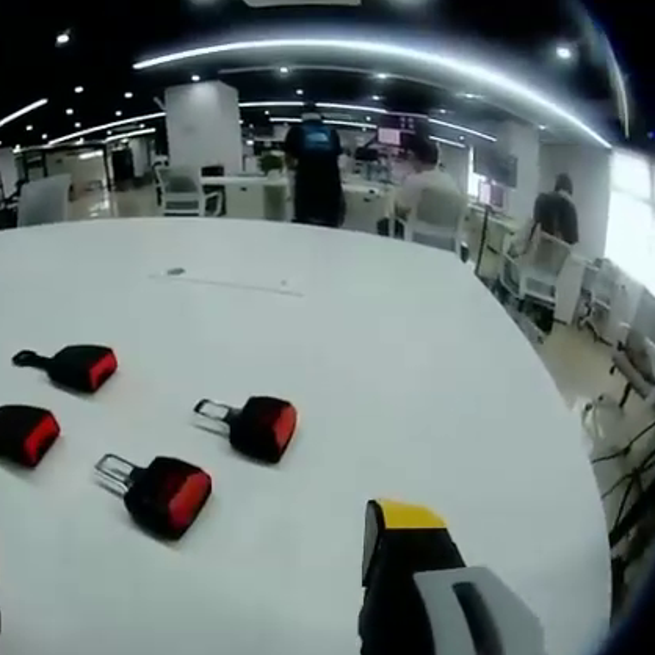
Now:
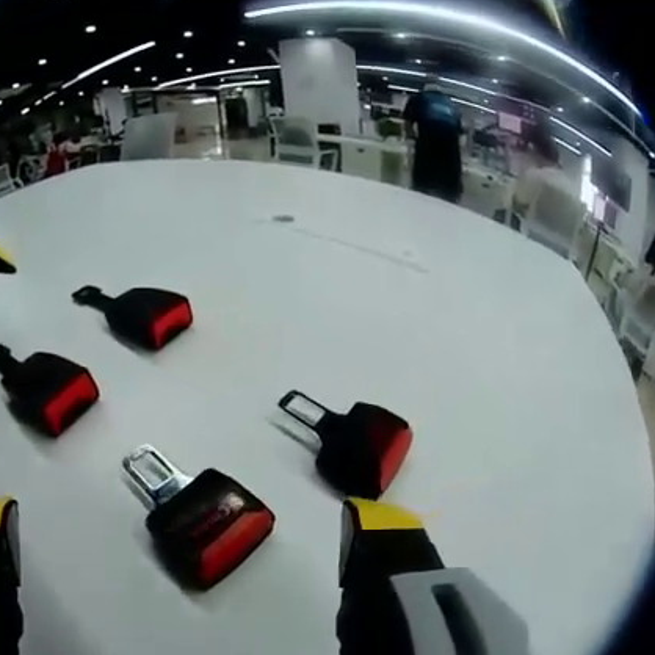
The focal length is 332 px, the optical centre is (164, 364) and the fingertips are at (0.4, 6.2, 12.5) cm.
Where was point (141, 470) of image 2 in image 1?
[110, 468]
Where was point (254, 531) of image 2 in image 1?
[201, 488]
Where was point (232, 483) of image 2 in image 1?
[177, 461]
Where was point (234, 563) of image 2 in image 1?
[191, 512]
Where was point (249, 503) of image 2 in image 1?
[193, 471]
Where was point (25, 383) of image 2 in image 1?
out of view
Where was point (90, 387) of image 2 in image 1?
[53, 425]
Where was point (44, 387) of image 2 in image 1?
[17, 431]
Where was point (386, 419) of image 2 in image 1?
[273, 404]
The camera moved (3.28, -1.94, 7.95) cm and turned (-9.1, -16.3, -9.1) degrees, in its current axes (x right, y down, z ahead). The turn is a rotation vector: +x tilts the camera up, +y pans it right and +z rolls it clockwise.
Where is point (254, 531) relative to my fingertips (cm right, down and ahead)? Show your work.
Match in image 1: (201, 488)
Lens distortion: too large to triangulate
Depth by eye ~ 13.7 cm
Right of the camera ~ 4.2 cm
Down from the camera ~ 7.8 cm
From the fingertips = (right, down, depth) - fingertips = (4.2, 7.8, 13.7) - (0.4, 6.2, 12.5) = (3.8, 1.6, 1.2) cm
Between the fingers? maybe
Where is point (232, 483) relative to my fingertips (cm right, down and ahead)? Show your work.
Match in image 1: (177, 461)
Lens distortion: small
Corrected for the turn = (177, 461) rotated by (9.1, 16.3, 9.1) degrees = (261, 417)
Disparity in y = 417 - 483 = -66 px
Pixels from centre = 417 - 364 = 53 px
Depth = (focal length * move down - pixels from centre * move ahead) / disparity = (332 * (-1.94) - 53 * 7.95) / (-66) = (-644.08 - 421.35) / (-66) = -1065.43 / (-66) = 16.1 cm
Right of the camera ~ 3.5 cm
Down from the camera ~ 6.1 cm
From the fingertips = (right, down, depth) - fingertips = (3.5, 6.1, 16.1) - (0.4, 6.2, 12.5) = (3.1, -0.1, 3.6) cm
Between the fingers? no
